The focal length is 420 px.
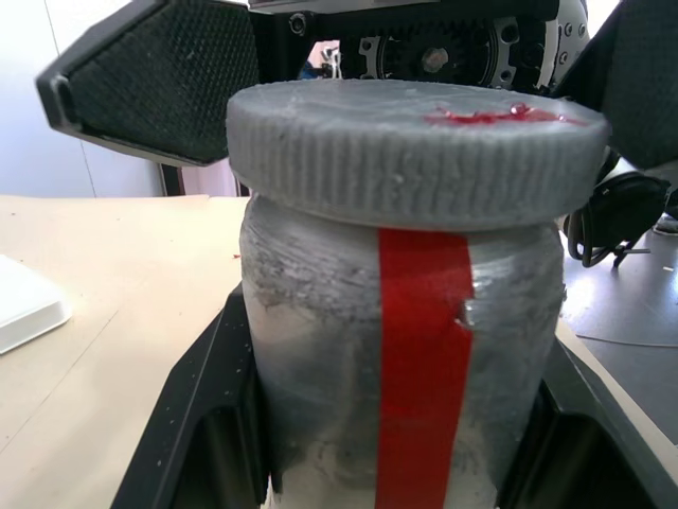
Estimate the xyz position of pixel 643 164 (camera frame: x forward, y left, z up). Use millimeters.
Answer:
(71, -52, 16)

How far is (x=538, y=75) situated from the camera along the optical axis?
10.7cm

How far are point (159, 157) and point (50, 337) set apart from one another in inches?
14.49

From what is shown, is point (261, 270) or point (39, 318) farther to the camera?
point (39, 318)

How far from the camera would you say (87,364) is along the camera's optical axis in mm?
327

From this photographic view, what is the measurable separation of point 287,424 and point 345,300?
0.073ft

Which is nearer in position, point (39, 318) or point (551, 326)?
point (551, 326)

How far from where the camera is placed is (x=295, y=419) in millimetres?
60

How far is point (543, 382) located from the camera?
0.205ft

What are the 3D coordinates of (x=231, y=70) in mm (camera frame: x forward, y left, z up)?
(76, 20, 34)

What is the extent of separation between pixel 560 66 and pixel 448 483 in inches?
3.97

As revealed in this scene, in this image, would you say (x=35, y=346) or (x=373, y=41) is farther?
(x=35, y=346)

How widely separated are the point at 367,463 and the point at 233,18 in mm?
77

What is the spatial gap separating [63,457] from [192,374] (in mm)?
261

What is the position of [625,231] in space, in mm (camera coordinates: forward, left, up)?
(298, -206, 17)

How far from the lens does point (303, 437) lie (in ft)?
0.200

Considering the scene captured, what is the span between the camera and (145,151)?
70 mm

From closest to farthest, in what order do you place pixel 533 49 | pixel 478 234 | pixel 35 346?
pixel 478 234 < pixel 533 49 < pixel 35 346

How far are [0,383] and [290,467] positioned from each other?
349mm

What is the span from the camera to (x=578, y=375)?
64mm

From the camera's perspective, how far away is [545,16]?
0.101 meters

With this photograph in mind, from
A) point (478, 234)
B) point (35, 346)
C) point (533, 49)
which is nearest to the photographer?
point (478, 234)

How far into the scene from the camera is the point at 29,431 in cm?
26.7
